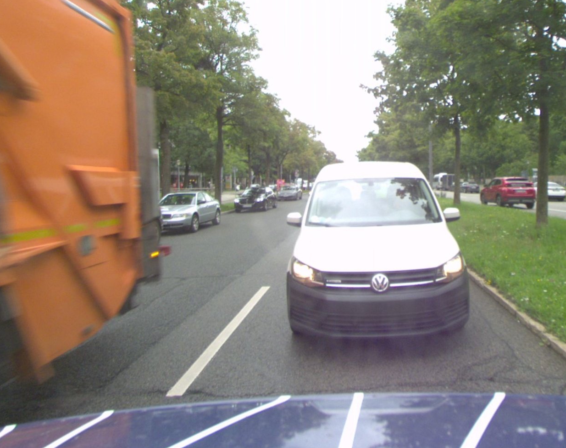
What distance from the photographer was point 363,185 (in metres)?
5.03

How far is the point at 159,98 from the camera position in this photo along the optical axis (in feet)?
58.3

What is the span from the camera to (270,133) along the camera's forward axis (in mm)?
26945

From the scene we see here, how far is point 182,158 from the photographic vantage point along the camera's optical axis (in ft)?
187

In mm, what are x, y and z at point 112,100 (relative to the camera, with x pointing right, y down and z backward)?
(-1425, -1090, -3901)

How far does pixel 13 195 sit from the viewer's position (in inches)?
113

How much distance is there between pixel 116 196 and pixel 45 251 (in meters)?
0.78

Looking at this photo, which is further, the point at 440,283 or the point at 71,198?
the point at 440,283

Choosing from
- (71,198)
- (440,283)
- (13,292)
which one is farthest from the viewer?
(440,283)

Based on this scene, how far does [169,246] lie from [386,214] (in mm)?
8615

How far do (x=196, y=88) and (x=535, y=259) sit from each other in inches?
642

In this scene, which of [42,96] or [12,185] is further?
[42,96]

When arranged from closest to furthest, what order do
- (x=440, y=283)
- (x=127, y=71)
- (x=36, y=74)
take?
(x=36, y=74) → (x=440, y=283) → (x=127, y=71)

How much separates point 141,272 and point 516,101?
28.8 ft

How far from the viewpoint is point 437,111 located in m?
16.8

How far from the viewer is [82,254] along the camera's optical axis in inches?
138

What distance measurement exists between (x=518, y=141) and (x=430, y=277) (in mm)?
66370

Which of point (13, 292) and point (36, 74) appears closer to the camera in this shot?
point (13, 292)

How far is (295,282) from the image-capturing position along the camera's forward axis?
3.79 metres

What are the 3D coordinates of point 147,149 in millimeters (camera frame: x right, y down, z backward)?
(-1202, -708, -4153)

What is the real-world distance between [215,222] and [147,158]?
1316cm

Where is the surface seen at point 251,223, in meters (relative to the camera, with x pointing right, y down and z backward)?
(-1.12, -0.10, -18.47)

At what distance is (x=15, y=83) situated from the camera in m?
2.90
